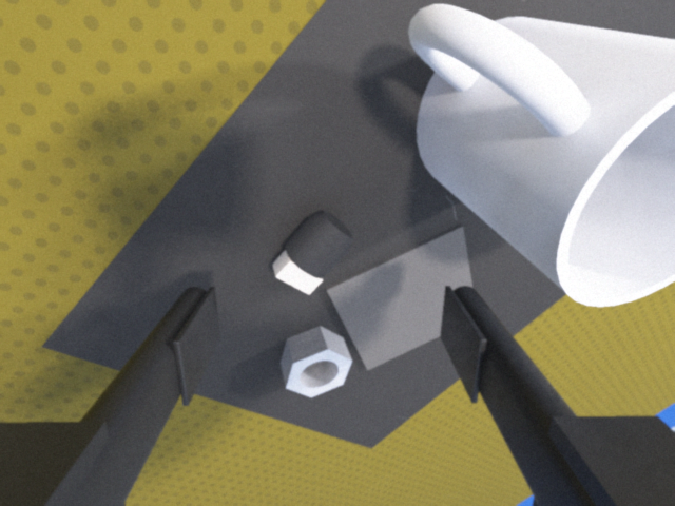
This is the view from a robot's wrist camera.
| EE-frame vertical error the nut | Down by 46 mm |
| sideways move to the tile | Right by 38 mm |
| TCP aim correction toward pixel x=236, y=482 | Left by 66 mm, then down by 175 mm |
